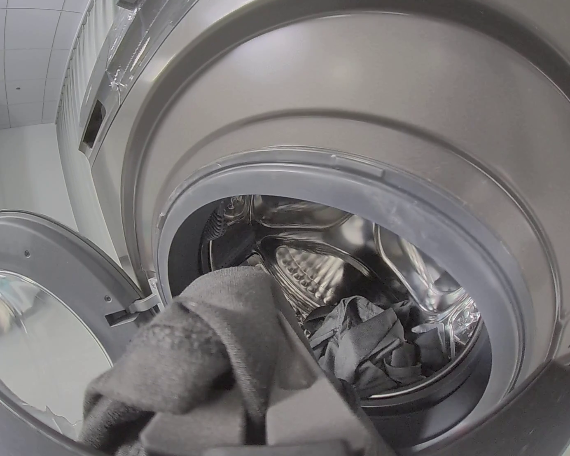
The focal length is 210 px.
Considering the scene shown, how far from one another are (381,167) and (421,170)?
0.016 meters

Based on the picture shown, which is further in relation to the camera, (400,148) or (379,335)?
(379,335)

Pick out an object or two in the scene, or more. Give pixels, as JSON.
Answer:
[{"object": "drum", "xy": [349, 273]}, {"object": "dark garment", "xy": [210, 347]}]

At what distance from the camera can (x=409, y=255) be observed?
35.9 centimetres

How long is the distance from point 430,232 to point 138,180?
23.4 centimetres

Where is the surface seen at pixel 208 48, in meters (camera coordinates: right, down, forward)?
(-0.039, -0.098, 0.086)

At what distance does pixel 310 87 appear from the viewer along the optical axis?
79 mm

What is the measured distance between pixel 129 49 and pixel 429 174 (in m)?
0.219

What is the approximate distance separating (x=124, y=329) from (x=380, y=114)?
13.20 inches

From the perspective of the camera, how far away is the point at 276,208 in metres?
0.477

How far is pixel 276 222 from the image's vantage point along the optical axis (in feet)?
1.609

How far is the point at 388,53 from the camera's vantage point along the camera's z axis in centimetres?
5.9

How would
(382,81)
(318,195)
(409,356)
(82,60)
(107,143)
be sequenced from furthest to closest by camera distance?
(82,60) > (409,356) > (107,143) > (318,195) > (382,81)

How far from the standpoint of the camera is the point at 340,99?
77 mm

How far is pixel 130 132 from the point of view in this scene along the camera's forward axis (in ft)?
0.486

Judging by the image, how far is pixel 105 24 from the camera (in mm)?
817

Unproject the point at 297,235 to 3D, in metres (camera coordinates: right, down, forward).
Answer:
(0.028, 0.016, 0.472)

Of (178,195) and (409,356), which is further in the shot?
(409,356)
